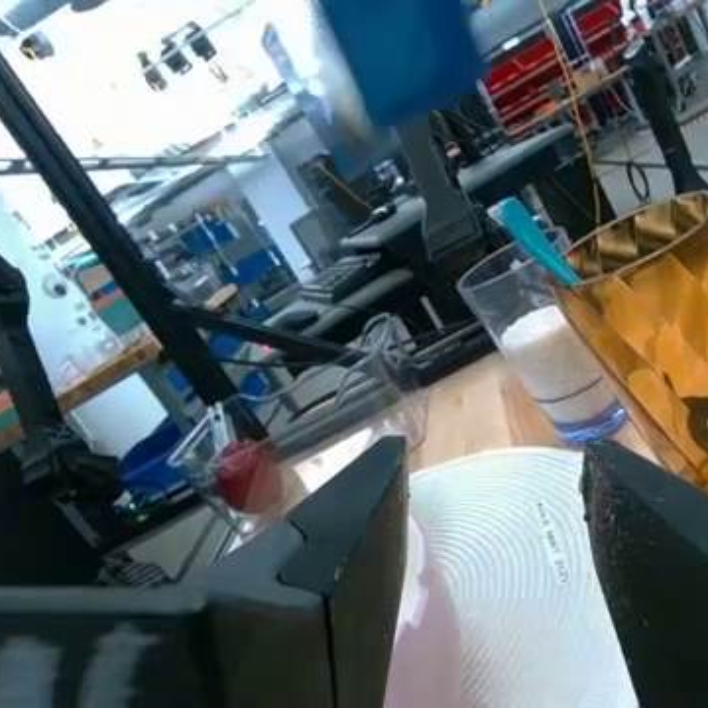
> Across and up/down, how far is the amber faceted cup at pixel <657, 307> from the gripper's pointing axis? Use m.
0.084 m to the right, then 0.022 m down
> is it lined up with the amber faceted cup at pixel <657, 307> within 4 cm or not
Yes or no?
no
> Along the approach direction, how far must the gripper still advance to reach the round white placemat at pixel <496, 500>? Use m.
0.308 m
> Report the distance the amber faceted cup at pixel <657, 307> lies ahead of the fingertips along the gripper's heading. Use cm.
17.6 cm
